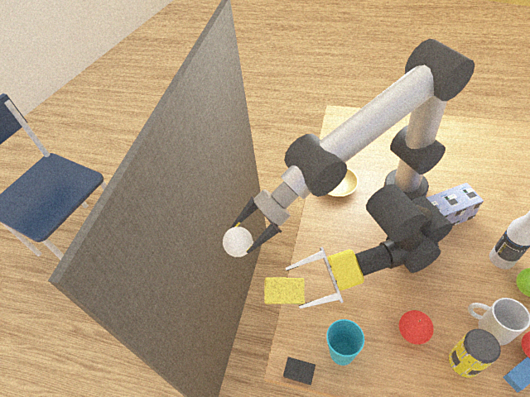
**Depth check: is the box at x=457, y=203 in front of the sponge at x=284, y=291 from the camera's point of view? Yes or no?**
No.

**Depth check: is the point at x=345, y=244 in front of the cup at x=344, y=341 from the camera's point of view? Yes or no?**
No.

**Depth check: is the point at x=293, y=380 in front of the point at x=2, y=147 from the camera's point of view? Yes or no?**
Yes.

**Depth check: is the point at x=500, y=338 in front of the point at x=490, y=237 from the camera's point of view? Yes or no?**
Yes.

**Depth check: is the point at x=520, y=203 in front of the block at x=519, y=375 from the camera's point of view? Yes or no?**
No.

